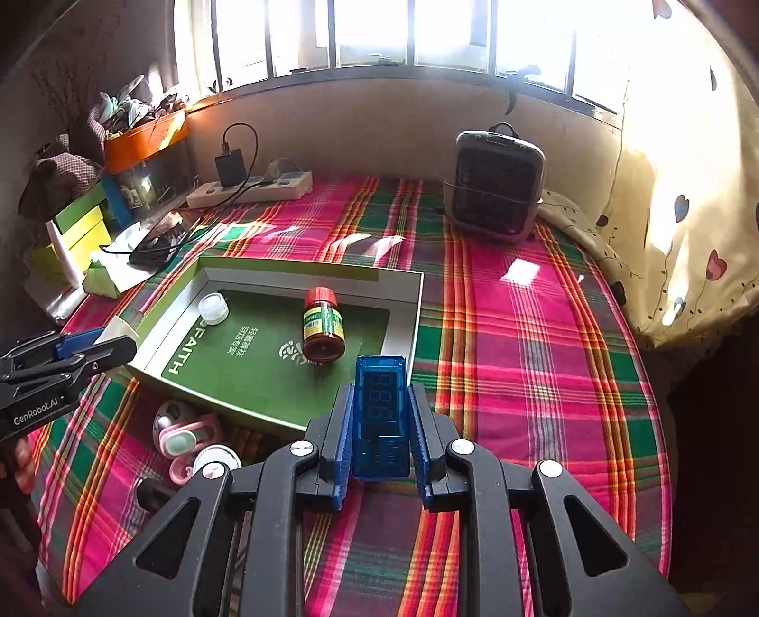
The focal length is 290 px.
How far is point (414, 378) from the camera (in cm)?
21.4
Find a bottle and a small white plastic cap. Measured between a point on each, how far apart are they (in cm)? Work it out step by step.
Bottle: at (322, 320), depth ≈ 21.1 cm
Small white plastic cap: at (214, 309), depth ≈ 24.3 cm
Difference across the image ≈ 11.3 cm
Depth difference = 24.3 - 21.1 = 3.2 cm
Straight-line distance = √(difference across the image² + depth difference²) = √(11.3² + 3.2²) = 11.7 cm
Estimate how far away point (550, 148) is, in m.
0.381
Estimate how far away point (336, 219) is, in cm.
38.7
